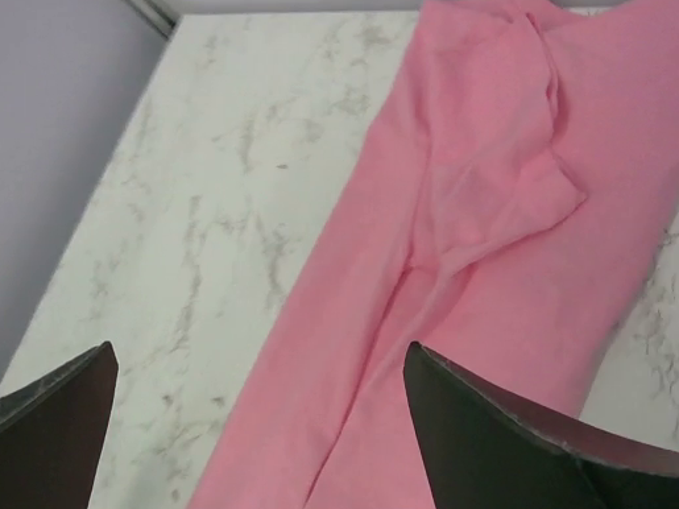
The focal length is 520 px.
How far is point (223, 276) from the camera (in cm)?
50.1
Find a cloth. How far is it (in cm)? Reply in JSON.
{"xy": [492, 234], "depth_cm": 35.0}
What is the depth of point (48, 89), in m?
0.651
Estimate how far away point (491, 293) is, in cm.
35.1
